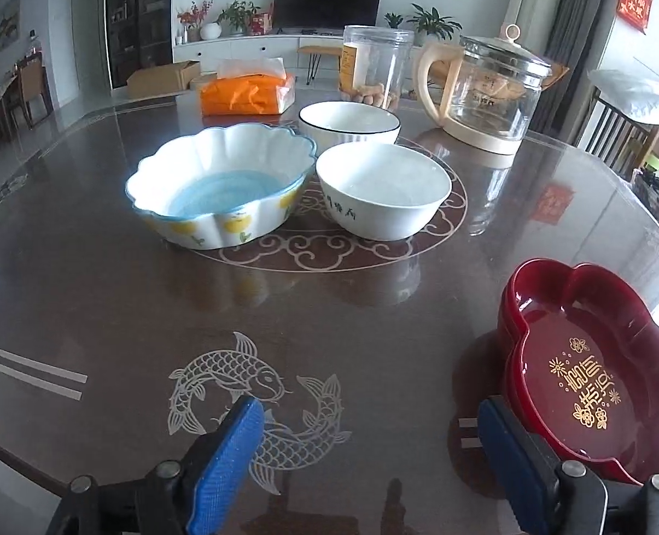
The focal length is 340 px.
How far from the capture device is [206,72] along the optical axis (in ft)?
8.261

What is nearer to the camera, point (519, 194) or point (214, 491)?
point (214, 491)

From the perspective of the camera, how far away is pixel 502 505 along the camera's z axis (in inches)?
5.40

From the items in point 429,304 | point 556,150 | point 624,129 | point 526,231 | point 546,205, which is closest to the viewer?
point 429,304

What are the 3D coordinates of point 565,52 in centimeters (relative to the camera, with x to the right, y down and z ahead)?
(161.5, -167.3, 163.3)

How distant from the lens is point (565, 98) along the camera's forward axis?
182.1 centimetres

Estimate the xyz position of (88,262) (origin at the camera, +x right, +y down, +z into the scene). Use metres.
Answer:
(-0.231, -0.014, 0.262)

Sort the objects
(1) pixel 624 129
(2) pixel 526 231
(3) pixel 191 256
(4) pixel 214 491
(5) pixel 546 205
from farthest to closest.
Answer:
(1) pixel 624 129
(5) pixel 546 205
(2) pixel 526 231
(3) pixel 191 256
(4) pixel 214 491

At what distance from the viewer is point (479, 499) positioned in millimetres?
141

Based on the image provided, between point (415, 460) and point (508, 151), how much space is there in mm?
498

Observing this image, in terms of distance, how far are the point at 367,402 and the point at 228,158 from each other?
0.290 meters

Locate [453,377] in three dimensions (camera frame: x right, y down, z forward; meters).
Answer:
(0.080, 0.070, 0.199)

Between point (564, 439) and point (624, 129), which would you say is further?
point (624, 129)

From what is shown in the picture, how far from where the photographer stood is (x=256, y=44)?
7.708 feet

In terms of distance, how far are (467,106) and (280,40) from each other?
100.64 inches

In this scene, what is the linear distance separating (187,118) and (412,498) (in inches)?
23.55

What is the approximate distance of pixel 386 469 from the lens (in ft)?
0.516

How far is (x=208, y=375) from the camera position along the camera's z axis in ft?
0.636

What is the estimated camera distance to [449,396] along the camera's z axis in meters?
0.189

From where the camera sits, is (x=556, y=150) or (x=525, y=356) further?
(x=556, y=150)

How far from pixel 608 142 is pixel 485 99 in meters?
2.014

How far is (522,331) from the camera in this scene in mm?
162

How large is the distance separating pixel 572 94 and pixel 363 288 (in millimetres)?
2676
